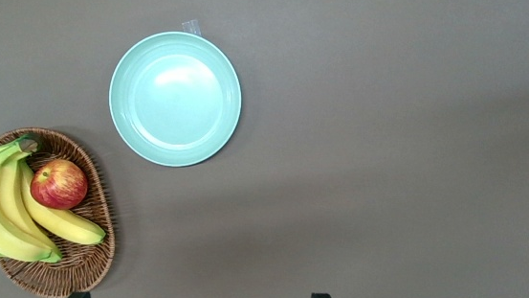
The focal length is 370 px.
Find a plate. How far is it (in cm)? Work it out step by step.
Location: (175, 84)
Edge pixels: (175, 32), (175, 166)
Size in pixels = 166 - 32 = 134 px
Actual size ≈ 19.9 cm
Depth = focal length × actual size / size in pixels = 370 × 19.9 / 134 = 54.9 cm
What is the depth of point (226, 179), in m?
0.590
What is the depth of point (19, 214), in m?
0.537
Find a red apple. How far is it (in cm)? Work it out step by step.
Location: (57, 187)
Edge pixels: (42, 203), (78, 167)
Size in pixels = √((78 - 42)² + (203 - 167)²) = 51 px
Actual size ≈ 7.1 cm
Depth = focal length × actual size / size in pixels = 370 × 7.1 / 51 = 51.5 cm
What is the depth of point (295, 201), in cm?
59.0
